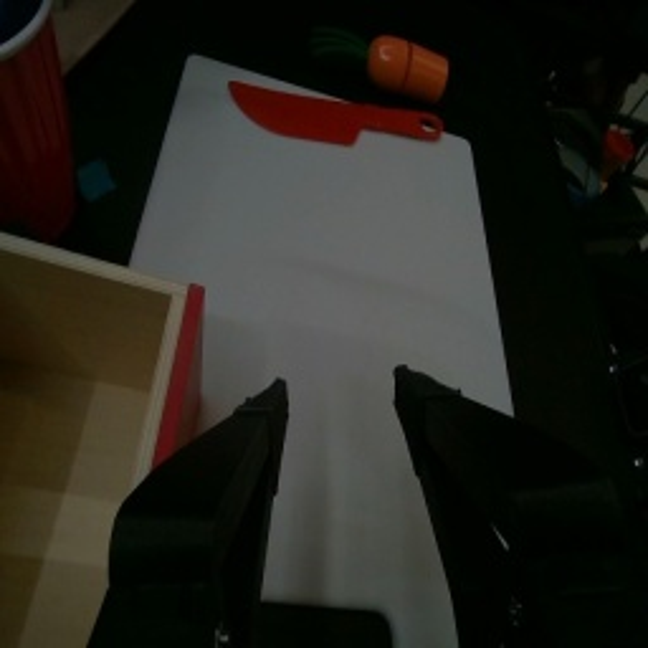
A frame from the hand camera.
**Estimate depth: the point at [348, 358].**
around 252 millimeters

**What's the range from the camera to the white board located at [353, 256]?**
around 283 millimeters

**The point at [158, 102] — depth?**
around 296 millimeters

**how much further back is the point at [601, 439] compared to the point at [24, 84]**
around 107 millimeters

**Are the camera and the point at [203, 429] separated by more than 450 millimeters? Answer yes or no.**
no

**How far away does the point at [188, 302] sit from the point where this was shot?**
around 144 millimeters

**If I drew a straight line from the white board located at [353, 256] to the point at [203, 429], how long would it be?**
around 137 millimeters

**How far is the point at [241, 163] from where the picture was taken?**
around 290 millimeters

